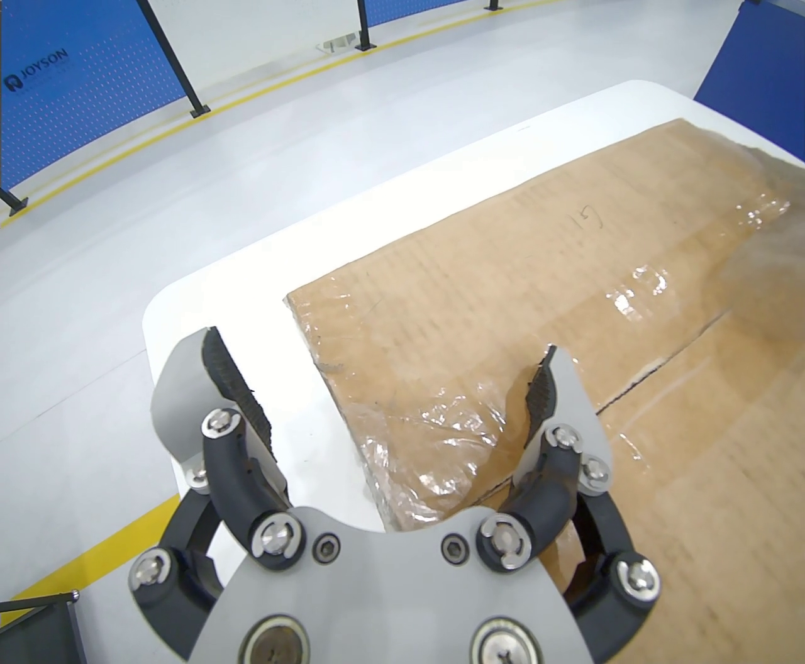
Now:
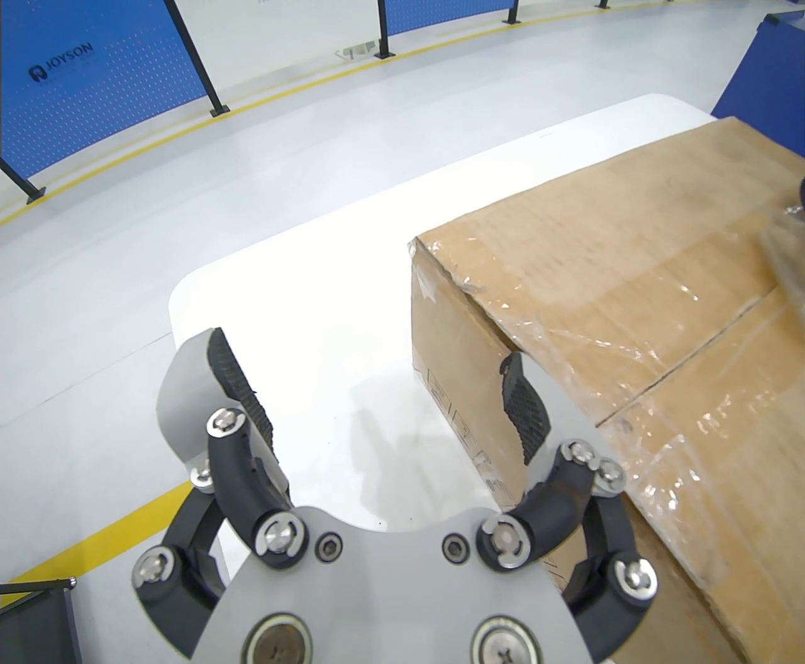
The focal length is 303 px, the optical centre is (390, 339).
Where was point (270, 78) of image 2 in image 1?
[250, 76]
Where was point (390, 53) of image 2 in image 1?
[371, 44]
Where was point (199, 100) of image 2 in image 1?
[179, 102]
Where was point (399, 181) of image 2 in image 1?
[385, 176]
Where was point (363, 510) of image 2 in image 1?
hidden
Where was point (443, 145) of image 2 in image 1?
[428, 138]
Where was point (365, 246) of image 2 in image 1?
[340, 254]
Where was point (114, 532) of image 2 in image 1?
[113, 543]
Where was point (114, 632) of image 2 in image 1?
[119, 642]
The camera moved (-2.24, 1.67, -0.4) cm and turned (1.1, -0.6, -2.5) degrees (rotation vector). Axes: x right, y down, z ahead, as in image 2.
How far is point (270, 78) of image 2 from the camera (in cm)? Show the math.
Same point in image 1: (250, 76)
Lens distortion: too large to triangulate
Estimated depth ≈ 220.6 cm
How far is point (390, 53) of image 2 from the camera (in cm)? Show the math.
Same point in image 1: (371, 44)
Lens distortion: too large to triangulate
Estimated depth ≈ 242.2 cm
